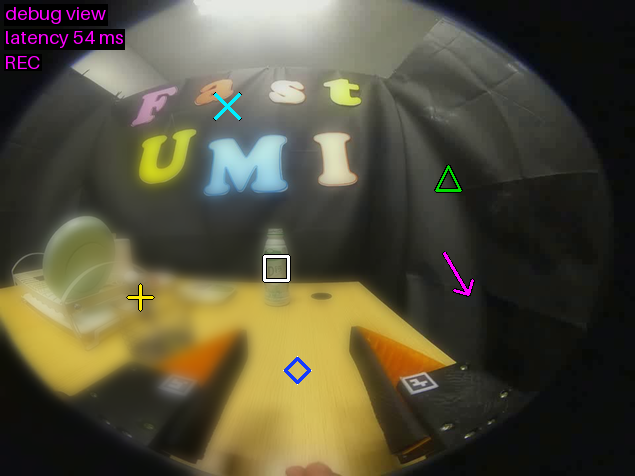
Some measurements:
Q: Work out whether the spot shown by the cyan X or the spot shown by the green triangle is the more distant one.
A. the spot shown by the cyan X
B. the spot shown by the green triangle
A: A
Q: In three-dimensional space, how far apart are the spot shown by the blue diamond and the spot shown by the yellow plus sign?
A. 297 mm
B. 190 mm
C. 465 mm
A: B
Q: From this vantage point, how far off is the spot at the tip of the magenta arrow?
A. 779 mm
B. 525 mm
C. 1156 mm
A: B
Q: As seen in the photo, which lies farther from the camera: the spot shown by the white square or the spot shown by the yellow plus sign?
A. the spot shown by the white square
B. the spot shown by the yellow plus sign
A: A
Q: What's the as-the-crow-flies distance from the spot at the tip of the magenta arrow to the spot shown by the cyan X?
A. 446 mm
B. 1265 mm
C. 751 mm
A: B
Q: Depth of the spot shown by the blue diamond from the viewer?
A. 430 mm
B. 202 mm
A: B
